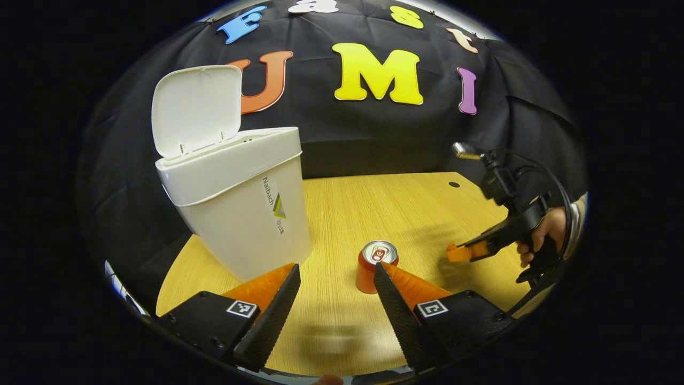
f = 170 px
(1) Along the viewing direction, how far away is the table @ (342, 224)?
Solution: The camera is 42.8 cm from the table @ (342, 224).
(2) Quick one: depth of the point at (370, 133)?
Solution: I'd estimate 56.6 cm.
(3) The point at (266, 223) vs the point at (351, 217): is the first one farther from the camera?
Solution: No
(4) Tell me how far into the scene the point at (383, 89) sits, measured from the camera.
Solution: I'd estimate 48.5 cm.
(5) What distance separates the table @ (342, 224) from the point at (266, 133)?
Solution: Just about 29.9 cm.
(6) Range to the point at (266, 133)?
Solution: Somewhere near 27.0 cm.
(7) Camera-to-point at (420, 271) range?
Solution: It's about 28.1 cm away.
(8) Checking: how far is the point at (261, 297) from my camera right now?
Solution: The camera is 8.2 cm from the point at (261, 297).
